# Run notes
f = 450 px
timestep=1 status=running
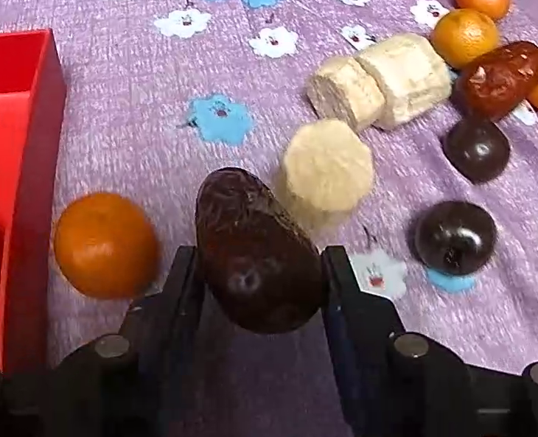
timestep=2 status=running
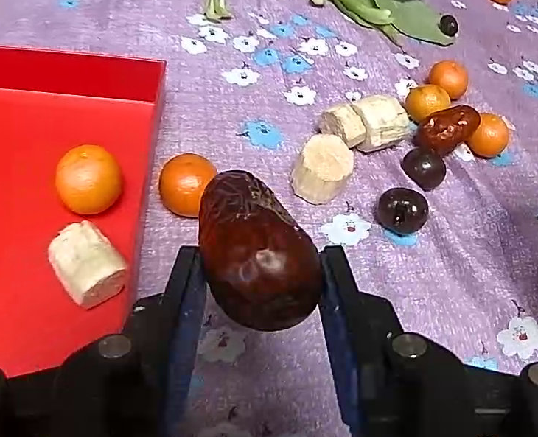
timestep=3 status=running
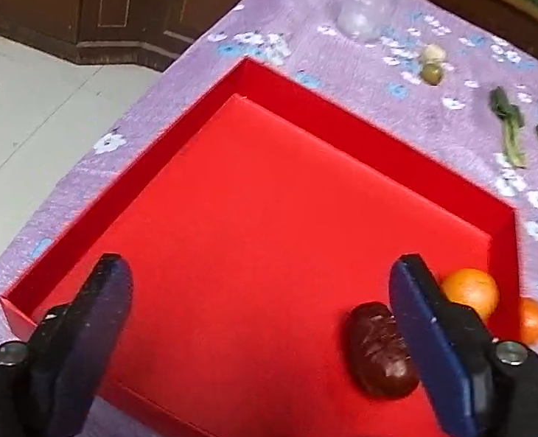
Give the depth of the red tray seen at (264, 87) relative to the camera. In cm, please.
31.4cm
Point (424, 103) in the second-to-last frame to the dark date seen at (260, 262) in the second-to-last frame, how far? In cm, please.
24.1cm
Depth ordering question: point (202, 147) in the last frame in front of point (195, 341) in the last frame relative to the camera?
no
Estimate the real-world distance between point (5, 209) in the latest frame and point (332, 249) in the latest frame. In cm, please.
105.7cm
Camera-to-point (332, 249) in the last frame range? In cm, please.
26.7cm
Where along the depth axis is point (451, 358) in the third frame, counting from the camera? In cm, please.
8.0cm
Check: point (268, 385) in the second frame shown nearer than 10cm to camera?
no
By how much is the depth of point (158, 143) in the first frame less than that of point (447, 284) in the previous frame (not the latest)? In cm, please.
6.3cm
